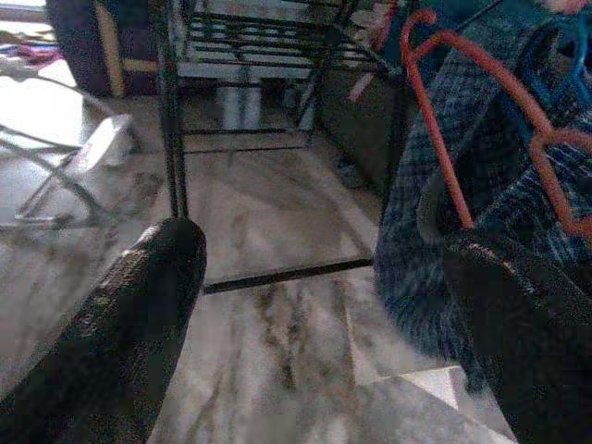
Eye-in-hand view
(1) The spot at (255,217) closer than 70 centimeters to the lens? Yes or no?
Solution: No
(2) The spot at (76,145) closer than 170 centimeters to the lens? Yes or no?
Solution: Yes
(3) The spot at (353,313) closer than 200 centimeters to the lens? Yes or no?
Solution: Yes
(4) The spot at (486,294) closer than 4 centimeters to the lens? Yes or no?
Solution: No
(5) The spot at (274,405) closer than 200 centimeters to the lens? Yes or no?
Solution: Yes
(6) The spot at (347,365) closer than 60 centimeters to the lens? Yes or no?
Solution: No
